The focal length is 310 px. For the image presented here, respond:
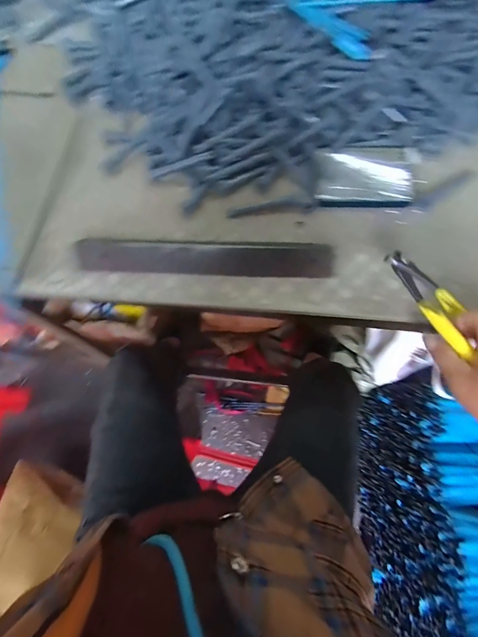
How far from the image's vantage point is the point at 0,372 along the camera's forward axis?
1.134 metres

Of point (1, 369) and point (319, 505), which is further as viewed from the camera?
point (1, 369)

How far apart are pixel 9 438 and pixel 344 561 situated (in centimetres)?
105.3

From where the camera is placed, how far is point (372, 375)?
0.867m

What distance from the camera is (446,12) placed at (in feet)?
1.484

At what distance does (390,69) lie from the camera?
44.5cm

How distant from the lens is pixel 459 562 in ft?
1.782

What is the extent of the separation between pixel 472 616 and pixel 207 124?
886 millimetres

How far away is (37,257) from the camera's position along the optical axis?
1.349 feet

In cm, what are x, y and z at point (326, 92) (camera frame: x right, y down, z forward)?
(12.6, -32.4, 44.8)

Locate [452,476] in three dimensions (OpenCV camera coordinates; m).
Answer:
(0.416, 0.308, 0.609)

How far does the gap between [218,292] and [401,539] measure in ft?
2.388

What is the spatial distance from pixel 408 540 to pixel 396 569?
0.286 feet

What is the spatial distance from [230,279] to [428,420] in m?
0.569

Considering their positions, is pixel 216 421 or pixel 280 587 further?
pixel 216 421

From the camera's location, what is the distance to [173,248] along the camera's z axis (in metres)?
0.381

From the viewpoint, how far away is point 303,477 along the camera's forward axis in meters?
0.431

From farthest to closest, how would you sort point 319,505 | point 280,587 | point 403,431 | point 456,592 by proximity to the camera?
point 403,431 → point 456,592 → point 319,505 → point 280,587

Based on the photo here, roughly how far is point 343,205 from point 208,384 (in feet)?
2.514

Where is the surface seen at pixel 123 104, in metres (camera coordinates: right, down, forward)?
(-0.179, -0.332, 0.485)

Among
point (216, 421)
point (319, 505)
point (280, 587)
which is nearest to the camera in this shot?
point (280, 587)

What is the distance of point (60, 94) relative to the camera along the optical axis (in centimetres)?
51.0

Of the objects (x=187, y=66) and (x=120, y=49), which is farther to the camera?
(x=120, y=49)
